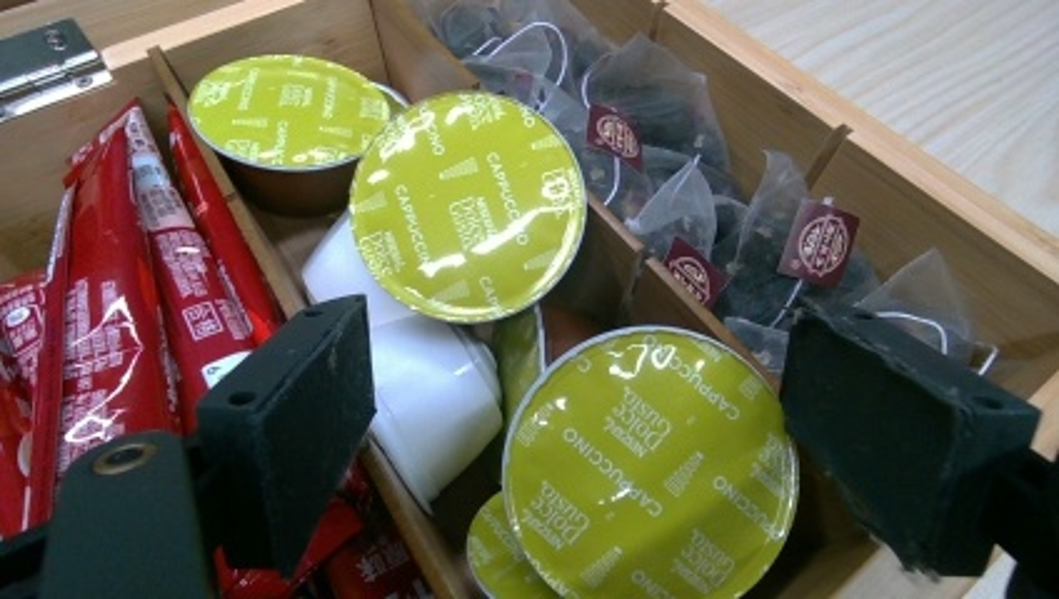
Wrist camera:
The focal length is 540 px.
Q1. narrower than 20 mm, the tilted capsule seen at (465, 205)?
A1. no

